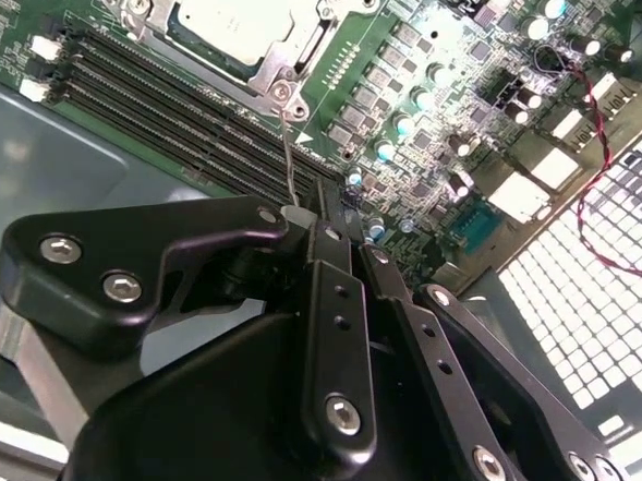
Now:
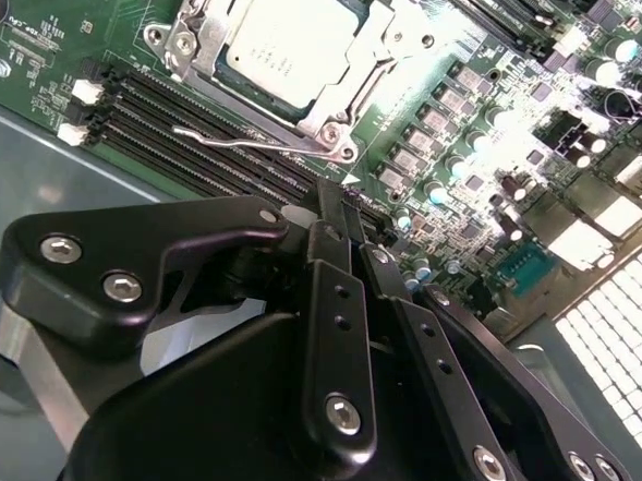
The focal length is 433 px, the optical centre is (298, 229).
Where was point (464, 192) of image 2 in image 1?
[413, 150]
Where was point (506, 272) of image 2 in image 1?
[457, 230]
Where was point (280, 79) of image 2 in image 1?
[229, 35]
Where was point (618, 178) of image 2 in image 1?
[555, 133]
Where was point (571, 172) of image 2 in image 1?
[514, 131]
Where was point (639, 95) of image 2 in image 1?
[572, 53]
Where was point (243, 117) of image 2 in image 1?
[198, 76]
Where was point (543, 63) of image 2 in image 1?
[474, 18]
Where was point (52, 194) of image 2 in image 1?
[19, 153]
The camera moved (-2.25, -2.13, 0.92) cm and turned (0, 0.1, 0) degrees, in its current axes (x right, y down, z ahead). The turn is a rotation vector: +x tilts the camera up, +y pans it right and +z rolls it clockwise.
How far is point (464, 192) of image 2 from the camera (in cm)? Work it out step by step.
In image 1: (413, 150)
Lens distortion: small
With the camera's turn undone = (413, 150) rotated by (0, -0.1, 0) degrees = (412, 150)
Disparity in x = 412 - 464 = -52 px
Pixels from centre = 412 - 298 = 114 px
Depth = (focal length * move right - pixels from centre * move ahead) / disparity = (433 * (-2.25) - 114 * 0.92) / (-52) = (-974.25 - 104.88) / (-52) = -1079.13 / (-52) = 20.8 cm
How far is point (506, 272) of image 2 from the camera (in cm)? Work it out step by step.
In image 1: (457, 230)
Lens distortion: small
With the camera's turn undone = (457, 230) rotated by (0, -0.1, 0) degrees = (456, 230)
Disparity in x = 456 - 506 = -50 px
Pixels from centre = 456 - 298 = 158 px
Depth = (focal length * move right - pixels from centre * move ahead) / disparity = (433 * (-2.25) - 158 * 0.92) / (-50) = (-974.25 - 145.36) / (-50) = -1119.61 / (-50) = 22.4 cm
